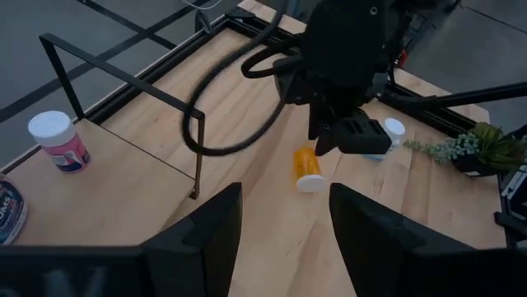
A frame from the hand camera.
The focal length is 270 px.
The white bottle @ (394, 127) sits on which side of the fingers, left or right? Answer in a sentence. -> In this image, the white bottle @ (394, 127) sits on the gripper's right.
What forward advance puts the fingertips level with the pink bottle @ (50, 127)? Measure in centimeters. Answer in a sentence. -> Along where the gripper points, the separation between its tips and the pink bottle @ (50, 127) is 18cm.
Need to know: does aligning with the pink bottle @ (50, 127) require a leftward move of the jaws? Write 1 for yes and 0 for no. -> 1
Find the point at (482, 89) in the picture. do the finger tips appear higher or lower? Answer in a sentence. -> In the picture, the finger tips appear lower than the point at (482, 89).
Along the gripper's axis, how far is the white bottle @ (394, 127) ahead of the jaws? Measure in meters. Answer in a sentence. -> Looking down the gripper's axis, the fingertips are behind the white bottle @ (394, 127) by 0.36m.
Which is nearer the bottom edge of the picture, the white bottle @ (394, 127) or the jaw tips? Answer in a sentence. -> The jaw tips are nearer the bottom of the picture than the white bottle @ (394, 127).
